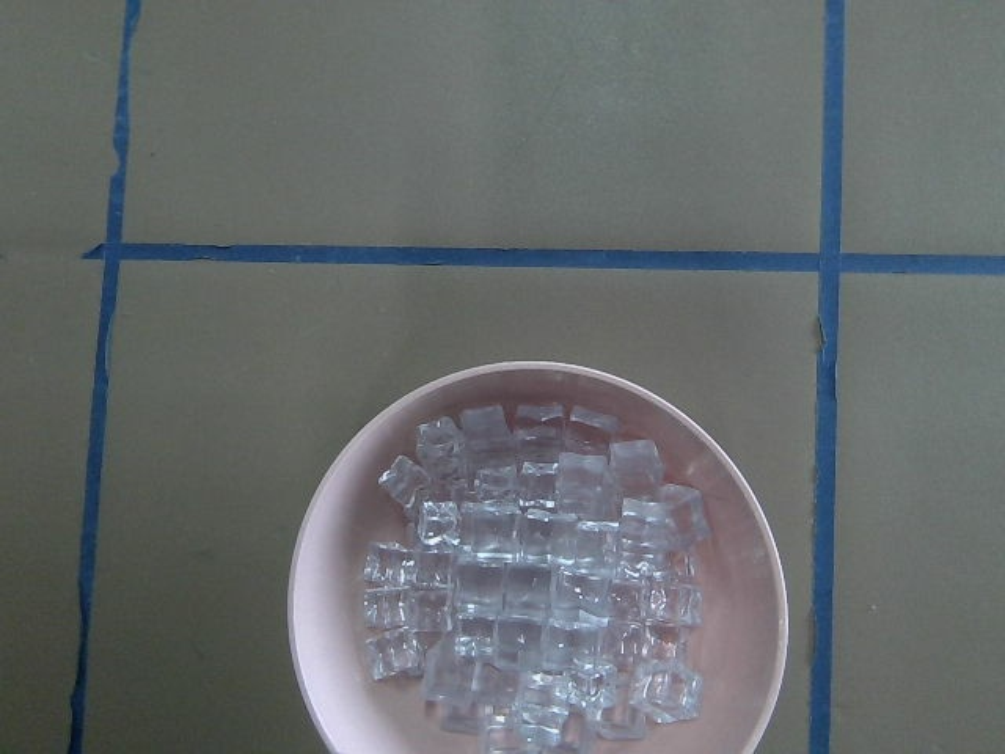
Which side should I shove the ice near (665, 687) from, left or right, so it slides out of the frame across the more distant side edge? Right.
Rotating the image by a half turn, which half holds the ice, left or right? Left.
